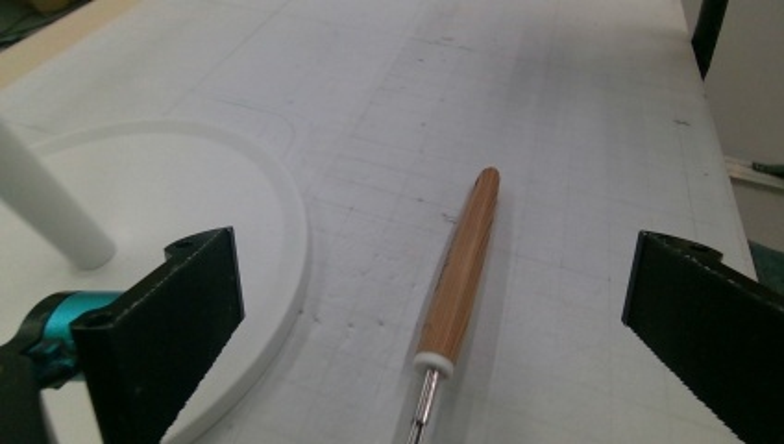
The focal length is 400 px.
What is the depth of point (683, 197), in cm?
24.7
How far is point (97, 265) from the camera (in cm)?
19.3
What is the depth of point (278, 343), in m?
0.179
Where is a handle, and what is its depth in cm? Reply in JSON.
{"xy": [463, 265], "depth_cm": 18.4}
